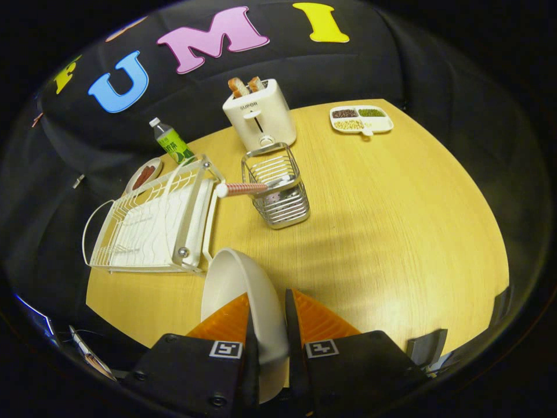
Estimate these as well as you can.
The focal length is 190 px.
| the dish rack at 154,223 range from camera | 0.40 m |
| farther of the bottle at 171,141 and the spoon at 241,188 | the bottle |
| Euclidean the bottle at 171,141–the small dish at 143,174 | 0.30 m |
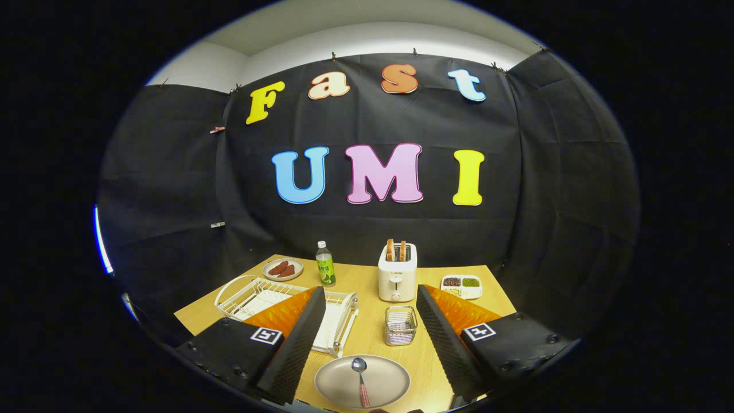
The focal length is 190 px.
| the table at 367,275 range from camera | 0.76 m |
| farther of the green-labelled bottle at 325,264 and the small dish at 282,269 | the small dish |
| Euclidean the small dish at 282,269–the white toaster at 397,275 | 0.55 m |
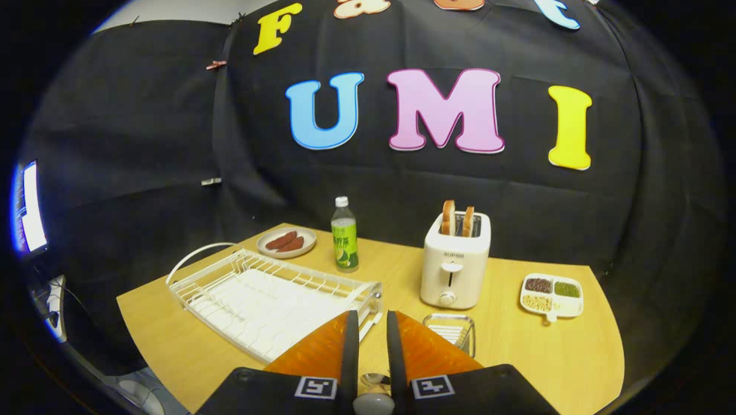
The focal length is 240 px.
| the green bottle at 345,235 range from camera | 0.56 m |
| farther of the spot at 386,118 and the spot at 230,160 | the spot at 230,160 |
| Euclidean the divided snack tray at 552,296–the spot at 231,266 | 0.81 m |
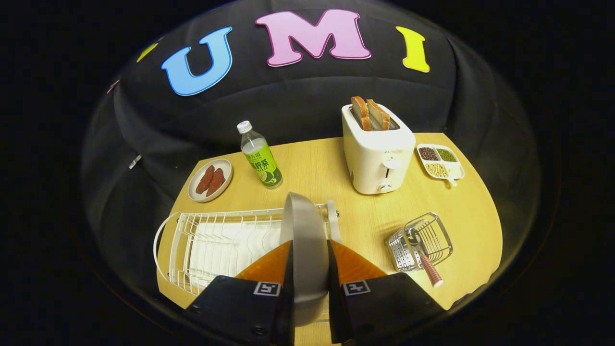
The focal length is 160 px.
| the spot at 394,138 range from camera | 0.24 m |
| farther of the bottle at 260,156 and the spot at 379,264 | the bottle at 260,156 |
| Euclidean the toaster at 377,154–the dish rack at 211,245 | 0.44 m |
